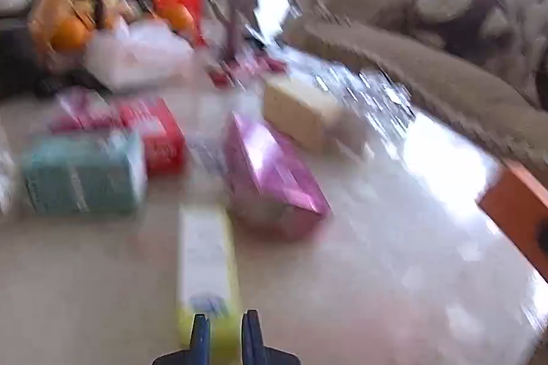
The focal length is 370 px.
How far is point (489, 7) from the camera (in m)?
0.93
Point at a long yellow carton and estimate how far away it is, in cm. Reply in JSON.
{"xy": [209, 268], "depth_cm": 18.6}
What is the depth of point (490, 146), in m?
0.70
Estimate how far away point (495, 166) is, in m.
0.37
